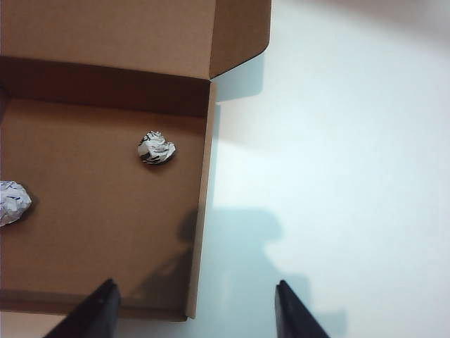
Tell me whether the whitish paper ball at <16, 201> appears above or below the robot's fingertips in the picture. Above.
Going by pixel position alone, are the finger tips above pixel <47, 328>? Yes.
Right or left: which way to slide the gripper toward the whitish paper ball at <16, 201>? Left.
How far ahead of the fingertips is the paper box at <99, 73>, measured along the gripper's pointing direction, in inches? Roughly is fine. Approximately 8 inches.
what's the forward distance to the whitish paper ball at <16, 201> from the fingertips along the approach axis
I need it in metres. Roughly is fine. Approximately 0.14 metres.
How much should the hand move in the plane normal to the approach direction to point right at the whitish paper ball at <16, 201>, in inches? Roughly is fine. Left by 7 inches, down by 3 inches.
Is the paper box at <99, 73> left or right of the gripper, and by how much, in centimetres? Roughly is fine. Left by 11 centimetres.
